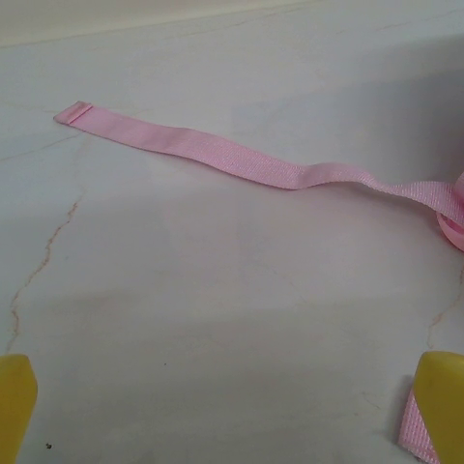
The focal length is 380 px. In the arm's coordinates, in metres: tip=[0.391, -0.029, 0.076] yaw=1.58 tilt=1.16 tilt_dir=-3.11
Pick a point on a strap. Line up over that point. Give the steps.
Strap: pixel (232, 159)
Spot straight below the gripper: (233, 433)
Offset right in the image ~ 0.005 m
Offset up in the image ~ 0.149 m
Image right, in the arm's axes = (cos(yaw), sin(yaw)) = (cos(1.58), sin(1.58)) = (-0.009, 1.000)
Image up, in the arm's axes = (-sin(yaw), cos(yaw)) = (-1.000, -0.009)
Move = offset right * image right + offset up * image up = 0.005 * (-0.009, 1.000) + 0.149 * (-1.000, -0.009) = (-0.149, 0.004) m
New position = tip + move = (0.391, -0.029) + (-0.149, 0.004) = (0.242, -0.025) m
Length of the move = sqrt((-0.149)**2 + 0.004**2) = 0.149 m
Lined up before moving (within 0.02 m)? 0.149 >= 0.02, so no
